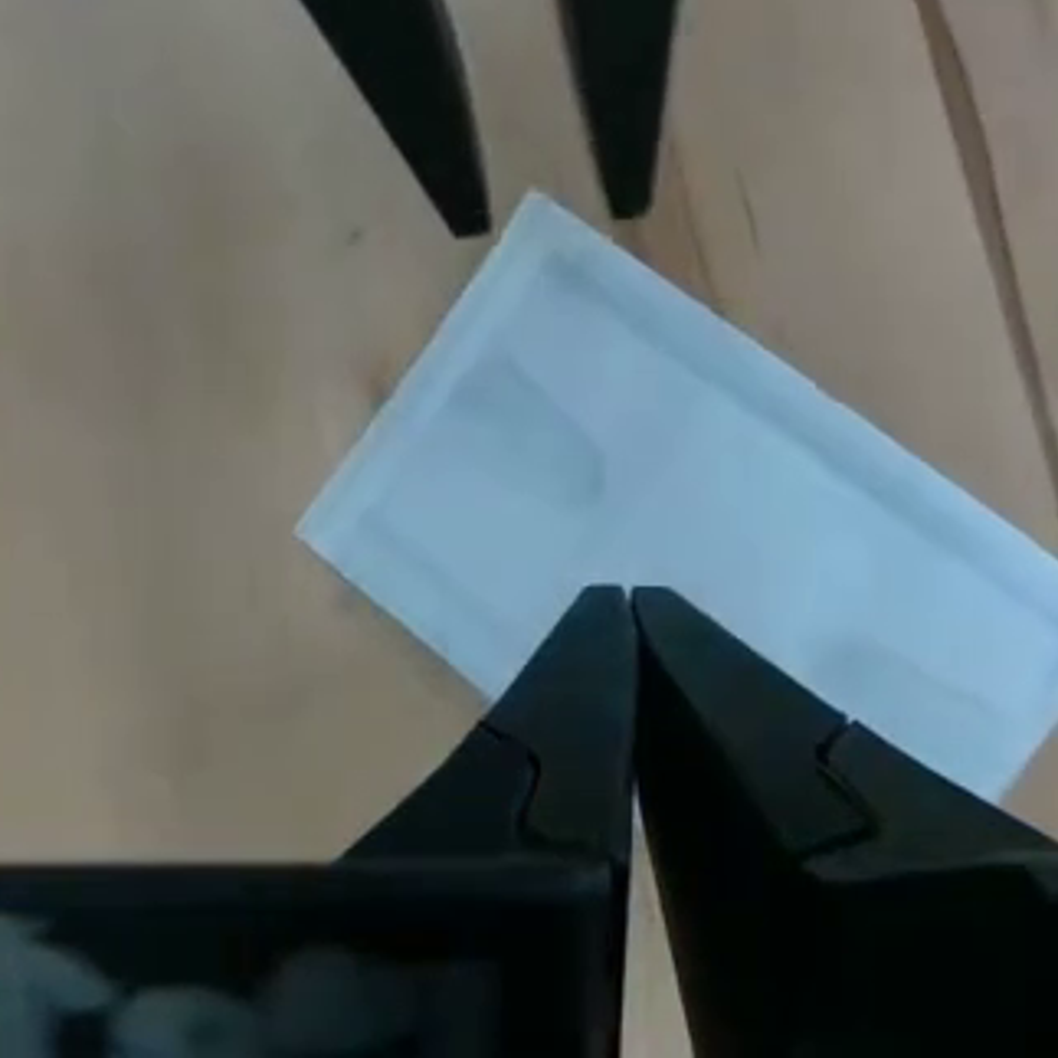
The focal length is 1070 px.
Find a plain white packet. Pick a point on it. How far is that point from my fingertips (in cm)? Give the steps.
Where the fingertips would meet: at (655, 648), depth ≈ 10.9 cm
Plain white packet: at (594, 450), depth ≈ 13.5 cm
Ahead = object depth - fingertip depth = 13.5 - 10.9 = 2.6 cm
Right of the fingertips ≈ -0.5 cm
Down from the fingertips ≈ -2.0 cm
Distance = √(ahead² + right² + down²) = √(2.6² + (-0.5)² + (-2.0)²) = 3.3 cm
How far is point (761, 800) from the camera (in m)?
0.064
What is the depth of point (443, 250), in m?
0.140
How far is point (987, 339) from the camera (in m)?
0.129
